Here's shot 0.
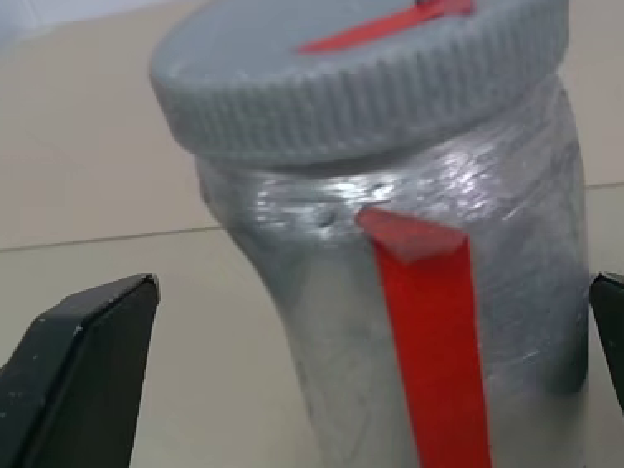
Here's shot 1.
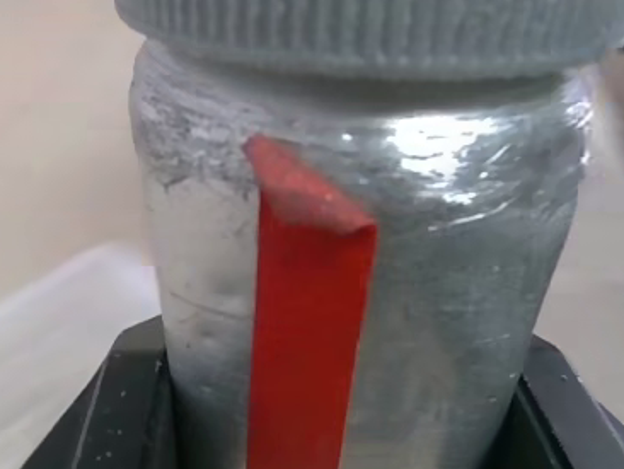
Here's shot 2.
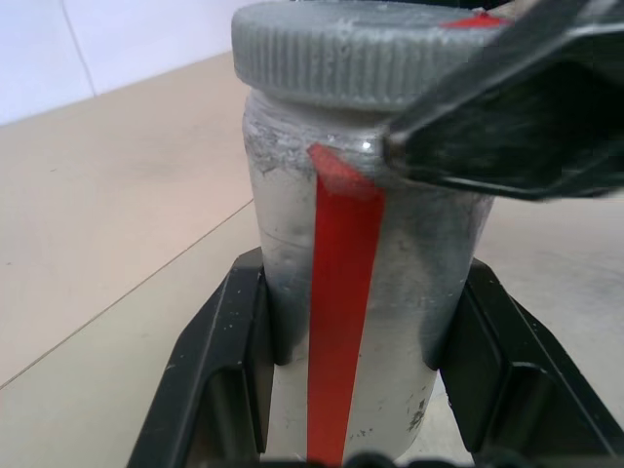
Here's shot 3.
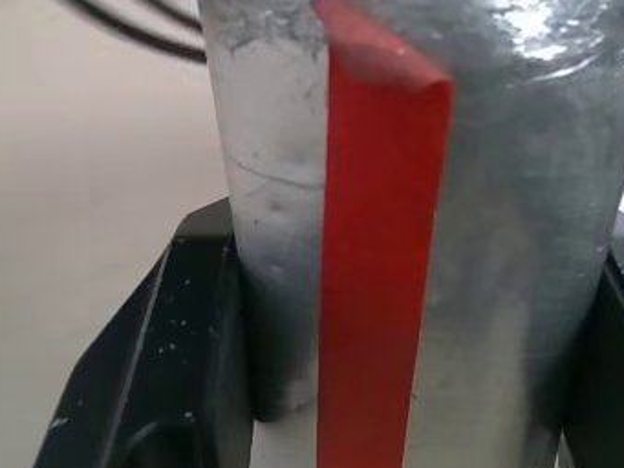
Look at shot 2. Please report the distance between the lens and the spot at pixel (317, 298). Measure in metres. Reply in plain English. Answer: 0.064 metres.
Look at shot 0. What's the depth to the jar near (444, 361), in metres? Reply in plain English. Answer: That's 0.077 metres.
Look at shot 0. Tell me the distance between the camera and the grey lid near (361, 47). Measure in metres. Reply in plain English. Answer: I'd estimate 0.065 metres.
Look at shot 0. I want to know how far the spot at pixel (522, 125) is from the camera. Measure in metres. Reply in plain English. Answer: The camera is 0.071 metres from the spot at pixel (522, 125).
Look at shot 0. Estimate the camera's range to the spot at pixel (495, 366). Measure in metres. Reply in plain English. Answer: Depth: 0.081 metres.
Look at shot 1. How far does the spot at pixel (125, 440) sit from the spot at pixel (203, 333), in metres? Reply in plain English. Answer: They're about 0.013 metres apart.
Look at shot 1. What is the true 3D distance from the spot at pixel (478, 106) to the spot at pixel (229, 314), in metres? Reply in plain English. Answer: My estimate is 0.028 metres.
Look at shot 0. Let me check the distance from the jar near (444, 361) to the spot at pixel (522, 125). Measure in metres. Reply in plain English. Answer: It comes to 0.029 metres.
